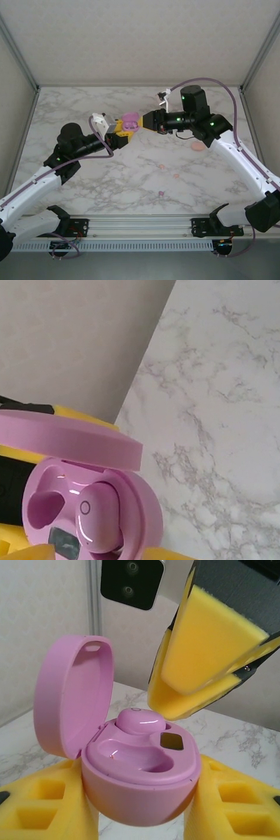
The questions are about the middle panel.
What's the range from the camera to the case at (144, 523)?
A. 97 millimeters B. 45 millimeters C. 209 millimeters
A
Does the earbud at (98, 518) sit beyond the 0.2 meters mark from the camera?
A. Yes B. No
B
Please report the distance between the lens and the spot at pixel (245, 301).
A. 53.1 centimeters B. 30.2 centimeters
A
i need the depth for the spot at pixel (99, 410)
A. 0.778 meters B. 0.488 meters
A
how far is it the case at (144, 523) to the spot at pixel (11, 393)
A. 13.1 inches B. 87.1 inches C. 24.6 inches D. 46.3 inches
C
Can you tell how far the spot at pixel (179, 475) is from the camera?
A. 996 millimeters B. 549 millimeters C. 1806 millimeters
B
